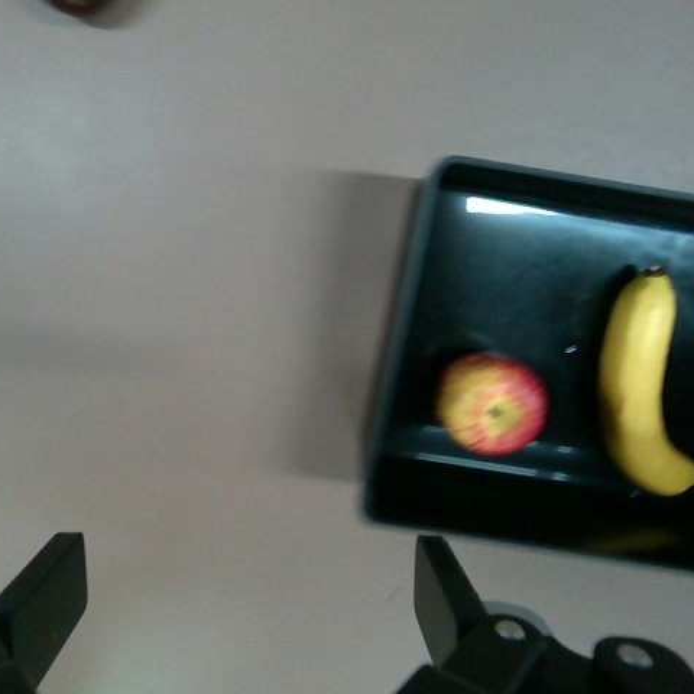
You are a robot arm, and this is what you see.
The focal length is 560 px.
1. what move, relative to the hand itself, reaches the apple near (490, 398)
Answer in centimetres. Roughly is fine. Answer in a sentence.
For the tool tip to get to the apple near (490, 398), move it 15 centimeters right, 1 centimeter up and 23 centimeters forward.
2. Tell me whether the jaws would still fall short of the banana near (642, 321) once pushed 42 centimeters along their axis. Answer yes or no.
No.
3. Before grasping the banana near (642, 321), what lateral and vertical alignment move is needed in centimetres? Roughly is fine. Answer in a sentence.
The in-plane displacement between the gripper axis and the banana near (642, 321) amounts to 27 centimeters right and 6 centimeters up.
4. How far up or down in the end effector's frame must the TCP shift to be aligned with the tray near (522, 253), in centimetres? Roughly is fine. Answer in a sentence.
For the arm to point straight at the tray near (522, 253), its up/down shift in the gripper frame is 11 centimeters up.
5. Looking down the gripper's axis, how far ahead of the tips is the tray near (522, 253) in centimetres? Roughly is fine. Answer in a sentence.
Only counting the approach direction, the tray near (522, 253) is forward of the fingertip plane by 27 centimeters.
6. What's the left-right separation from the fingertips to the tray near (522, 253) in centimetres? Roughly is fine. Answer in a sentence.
The left-right offset of the tray near (522, 253) with respect to the end effector is 19 centimeters right.
